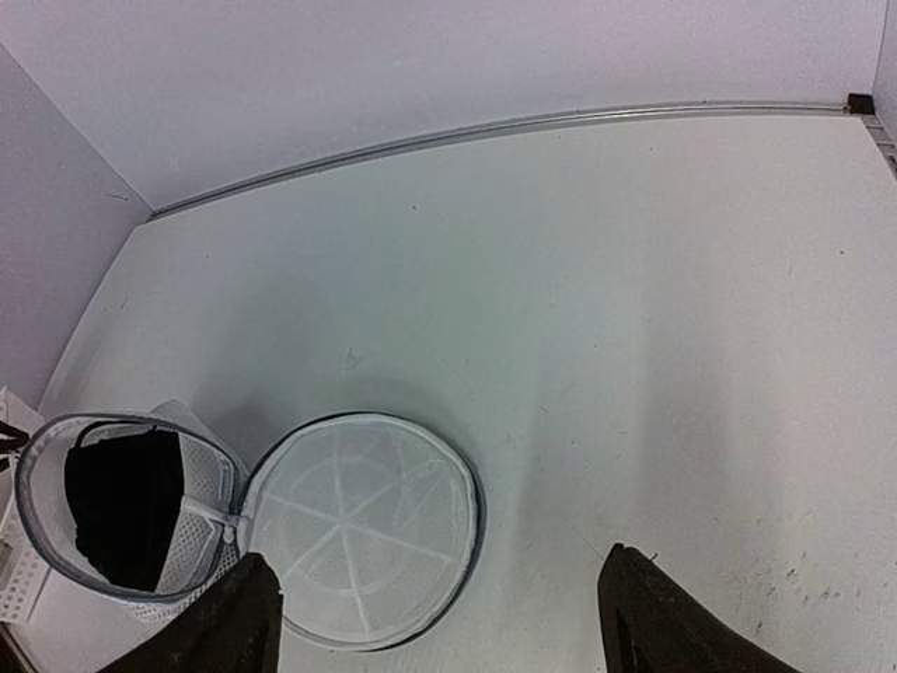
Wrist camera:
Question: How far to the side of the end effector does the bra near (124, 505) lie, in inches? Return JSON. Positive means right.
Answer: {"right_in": -8.4}

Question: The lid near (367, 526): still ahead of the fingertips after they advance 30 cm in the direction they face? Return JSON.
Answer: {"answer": false}

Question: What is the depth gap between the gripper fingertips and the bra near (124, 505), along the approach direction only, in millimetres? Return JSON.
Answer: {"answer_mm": 125}

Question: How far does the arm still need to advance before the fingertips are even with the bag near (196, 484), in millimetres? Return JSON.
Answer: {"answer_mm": 141}

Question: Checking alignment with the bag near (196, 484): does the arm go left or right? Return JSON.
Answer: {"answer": "left"}

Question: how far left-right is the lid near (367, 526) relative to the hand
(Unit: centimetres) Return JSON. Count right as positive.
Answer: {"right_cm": -4.4}

